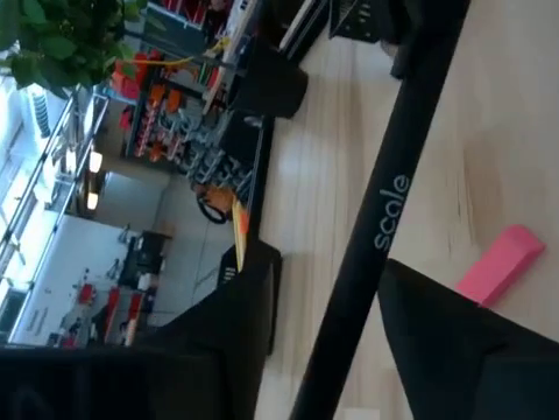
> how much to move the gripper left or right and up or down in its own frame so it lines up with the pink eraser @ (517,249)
The gripper should go 103 millimetres right and 28 millimetres down.
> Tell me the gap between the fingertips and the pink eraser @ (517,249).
It's 133 millimetres.
